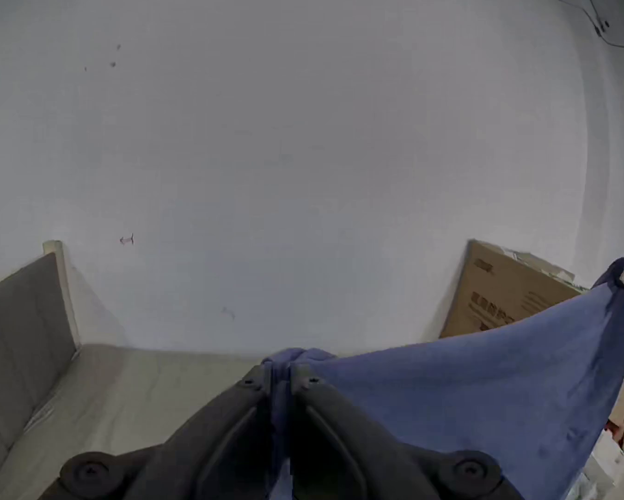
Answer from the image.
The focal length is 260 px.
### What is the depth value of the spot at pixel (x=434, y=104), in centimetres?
Somewhere near 77 cm.

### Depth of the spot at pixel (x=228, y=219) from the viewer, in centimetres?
Depth: 73 cm.

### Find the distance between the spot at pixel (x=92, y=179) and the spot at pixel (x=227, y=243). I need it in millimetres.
Looks like 470 mm.

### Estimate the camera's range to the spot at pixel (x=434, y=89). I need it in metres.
Somewhere near 0.76 m.

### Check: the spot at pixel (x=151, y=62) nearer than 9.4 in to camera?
No

